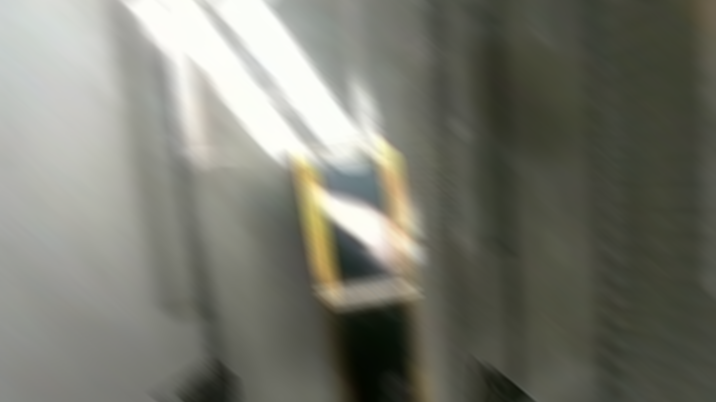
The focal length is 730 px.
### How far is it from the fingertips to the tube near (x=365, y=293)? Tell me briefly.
Looks like 4.2 centimetres.

